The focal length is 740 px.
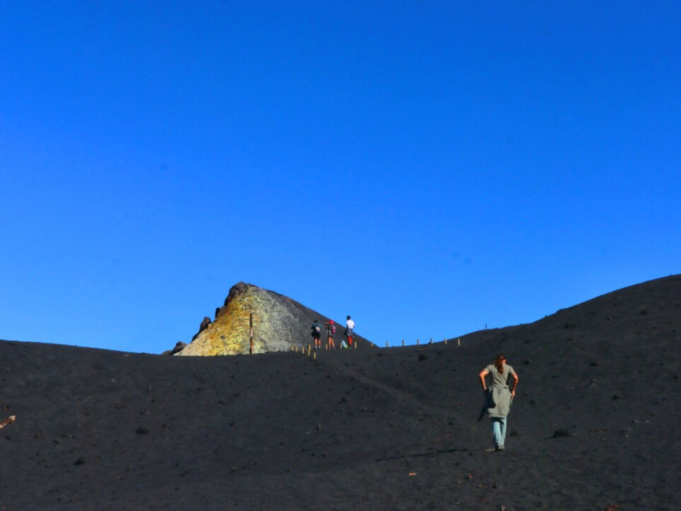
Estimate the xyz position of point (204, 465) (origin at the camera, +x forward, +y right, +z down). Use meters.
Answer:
(27.02, -4.96, 7.62)

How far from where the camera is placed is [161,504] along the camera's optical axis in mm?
19172

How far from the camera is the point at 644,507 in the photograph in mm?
15500

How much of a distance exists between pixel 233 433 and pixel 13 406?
38.5 feet

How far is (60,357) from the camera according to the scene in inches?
1682

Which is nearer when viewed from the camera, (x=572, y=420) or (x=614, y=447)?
(x=614, y=447)

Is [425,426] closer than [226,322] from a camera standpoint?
Yes

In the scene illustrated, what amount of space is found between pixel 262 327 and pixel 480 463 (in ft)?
160

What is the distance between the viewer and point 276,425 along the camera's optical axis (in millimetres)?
32094

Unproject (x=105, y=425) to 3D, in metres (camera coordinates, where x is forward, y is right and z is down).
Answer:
(34.78, -11.02, 7.96)

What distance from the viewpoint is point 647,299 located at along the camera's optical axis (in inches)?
1599

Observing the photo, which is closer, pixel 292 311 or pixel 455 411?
pixel 455 411

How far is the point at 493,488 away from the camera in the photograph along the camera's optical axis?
17797mm

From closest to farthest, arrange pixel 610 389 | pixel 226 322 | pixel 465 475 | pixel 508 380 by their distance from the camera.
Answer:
pixel 465 475, pixel 508 380, pixel 610 389, pixel 226 322

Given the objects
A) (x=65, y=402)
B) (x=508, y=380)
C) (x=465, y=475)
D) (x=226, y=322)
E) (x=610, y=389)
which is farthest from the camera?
(x=226, y=322)

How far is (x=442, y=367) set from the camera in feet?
130

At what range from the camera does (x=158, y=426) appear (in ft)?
114

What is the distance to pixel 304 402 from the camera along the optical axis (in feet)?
119

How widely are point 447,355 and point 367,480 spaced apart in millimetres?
24086

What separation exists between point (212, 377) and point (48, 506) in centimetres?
2037

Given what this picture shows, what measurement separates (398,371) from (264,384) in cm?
754

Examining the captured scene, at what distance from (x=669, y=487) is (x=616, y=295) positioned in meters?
28.4

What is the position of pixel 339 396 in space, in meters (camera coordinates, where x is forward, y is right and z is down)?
(35.84, -0.06, 6.82)
